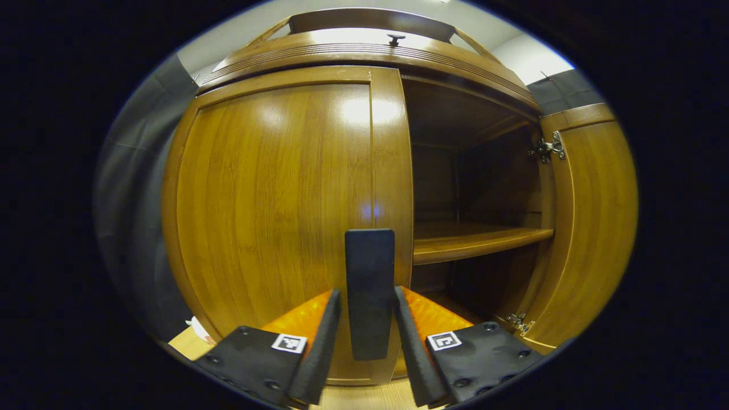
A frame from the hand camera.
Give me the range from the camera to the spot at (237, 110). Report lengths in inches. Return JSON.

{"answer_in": 5.2}

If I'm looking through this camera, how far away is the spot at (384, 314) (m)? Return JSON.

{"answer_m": 0.111}

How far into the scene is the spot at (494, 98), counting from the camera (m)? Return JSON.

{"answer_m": 0.169}

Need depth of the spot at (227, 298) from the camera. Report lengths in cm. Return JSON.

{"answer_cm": 13.5}

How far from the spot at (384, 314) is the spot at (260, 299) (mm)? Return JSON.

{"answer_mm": 123}

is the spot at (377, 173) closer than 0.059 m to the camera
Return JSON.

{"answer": false}

